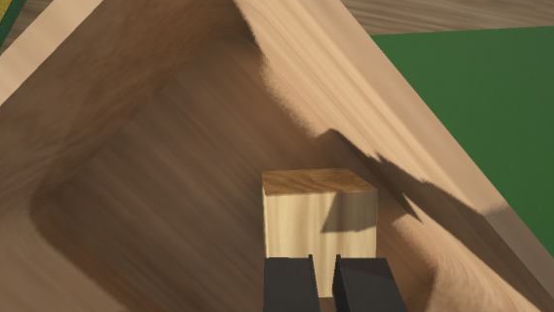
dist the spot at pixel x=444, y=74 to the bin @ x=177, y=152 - 5.2 inches
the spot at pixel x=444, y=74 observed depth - 6.2 inches
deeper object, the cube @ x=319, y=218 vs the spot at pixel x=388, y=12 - the spot at pixel x=388, y=12
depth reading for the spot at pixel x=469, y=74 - 6.2 inches
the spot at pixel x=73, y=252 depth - 5.6 inches
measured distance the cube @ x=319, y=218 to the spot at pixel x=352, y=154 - 2.0 inches
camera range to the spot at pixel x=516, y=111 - 6.4 inches
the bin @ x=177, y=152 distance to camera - 5.8 inches
